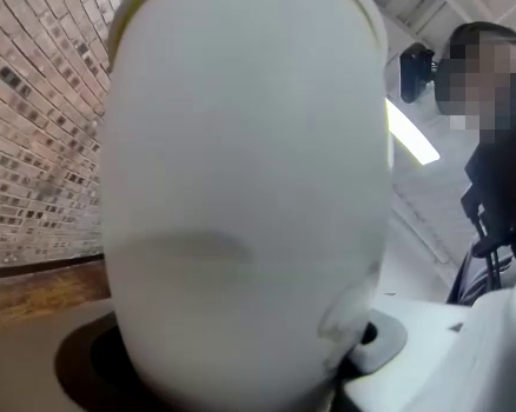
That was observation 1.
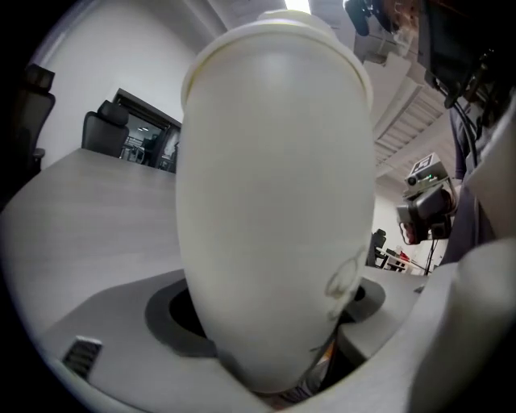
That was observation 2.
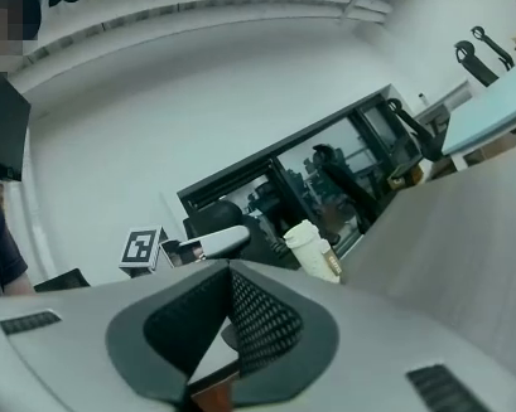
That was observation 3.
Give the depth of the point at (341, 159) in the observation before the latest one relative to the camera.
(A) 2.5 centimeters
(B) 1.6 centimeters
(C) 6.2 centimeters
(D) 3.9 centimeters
(C)
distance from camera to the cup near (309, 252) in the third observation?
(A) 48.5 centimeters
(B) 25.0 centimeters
(A)
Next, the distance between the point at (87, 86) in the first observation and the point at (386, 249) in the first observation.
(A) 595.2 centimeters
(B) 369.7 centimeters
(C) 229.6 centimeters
(B)
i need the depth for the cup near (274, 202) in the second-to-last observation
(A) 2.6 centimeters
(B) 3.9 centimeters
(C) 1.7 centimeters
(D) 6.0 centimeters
(D)
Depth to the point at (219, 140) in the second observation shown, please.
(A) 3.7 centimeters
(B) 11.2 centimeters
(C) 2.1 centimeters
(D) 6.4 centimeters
(D)
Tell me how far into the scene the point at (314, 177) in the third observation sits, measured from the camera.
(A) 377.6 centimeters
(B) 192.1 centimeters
(B)
